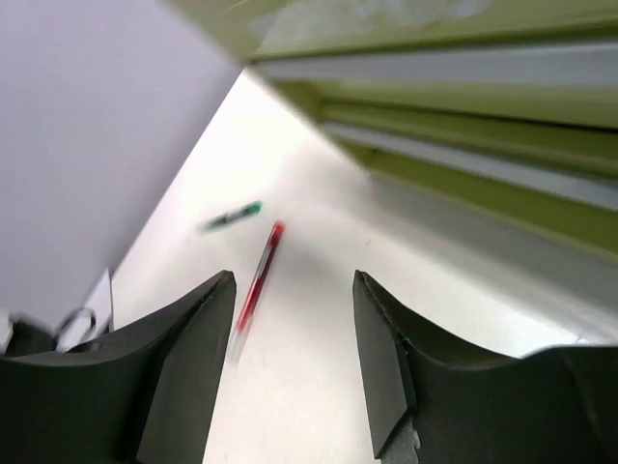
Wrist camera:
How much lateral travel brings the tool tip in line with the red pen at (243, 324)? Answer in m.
Just about 0.057 metres to the left.
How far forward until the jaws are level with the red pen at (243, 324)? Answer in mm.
Approx. 81 millimetres.
